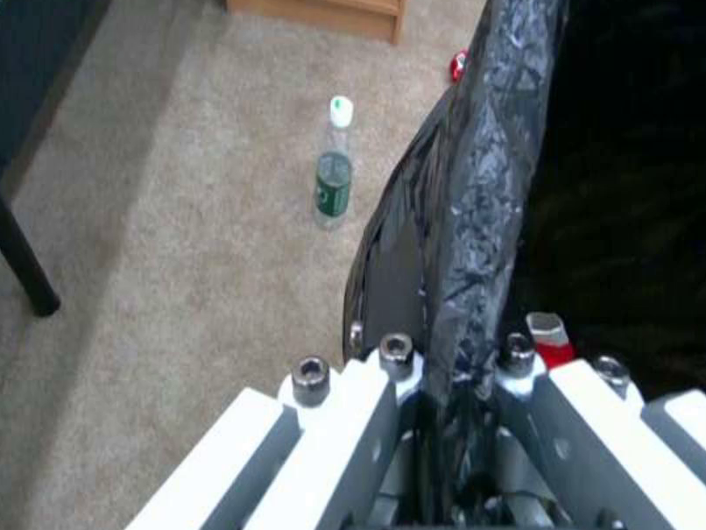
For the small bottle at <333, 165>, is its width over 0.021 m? Yes
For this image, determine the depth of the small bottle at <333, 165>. 65.4 cm
